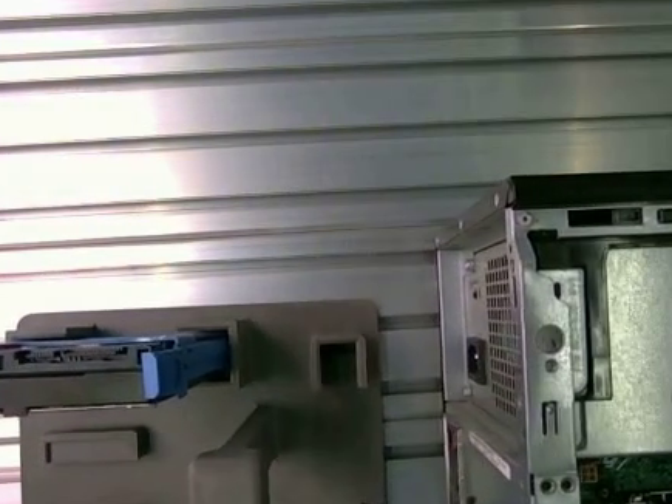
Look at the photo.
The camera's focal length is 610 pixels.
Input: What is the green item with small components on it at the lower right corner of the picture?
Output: It is a circuit board.
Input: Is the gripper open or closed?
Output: No gripper is visible.
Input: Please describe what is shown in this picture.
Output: The picture shows an opened computer case and a grey holder containing a hard drive in a blue carrier, both resting on a ribbed metal surface.
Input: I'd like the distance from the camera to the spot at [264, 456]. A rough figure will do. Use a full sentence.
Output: By my estimate, the spot at [264, 456] is 261 millimetres from the camera.
